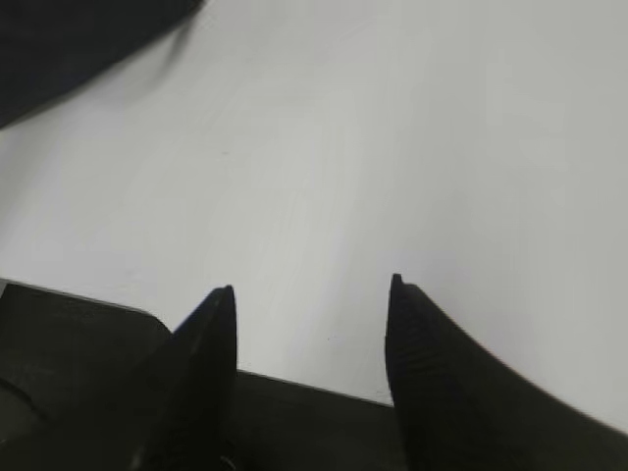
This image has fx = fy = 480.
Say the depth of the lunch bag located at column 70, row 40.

approx. 39 cm

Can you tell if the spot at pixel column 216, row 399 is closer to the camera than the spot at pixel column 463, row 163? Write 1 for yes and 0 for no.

1

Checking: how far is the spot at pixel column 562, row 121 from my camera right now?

approx. 41 cm

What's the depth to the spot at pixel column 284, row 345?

approx. 34 cm

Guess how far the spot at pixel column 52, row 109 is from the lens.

approx. 43 cm

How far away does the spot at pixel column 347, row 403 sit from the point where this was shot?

approx. 33 cm

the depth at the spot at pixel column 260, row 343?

approx. 34 cm

